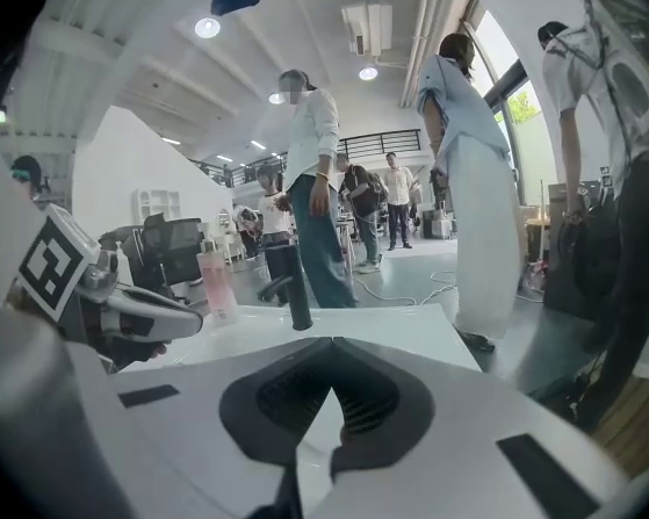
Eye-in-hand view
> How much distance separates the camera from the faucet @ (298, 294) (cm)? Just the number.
35
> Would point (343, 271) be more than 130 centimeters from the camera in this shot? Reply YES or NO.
NO.
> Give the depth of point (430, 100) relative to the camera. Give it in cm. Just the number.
53
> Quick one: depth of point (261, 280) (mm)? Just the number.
2599
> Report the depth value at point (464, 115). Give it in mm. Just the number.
450
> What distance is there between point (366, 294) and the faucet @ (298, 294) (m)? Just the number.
1.29
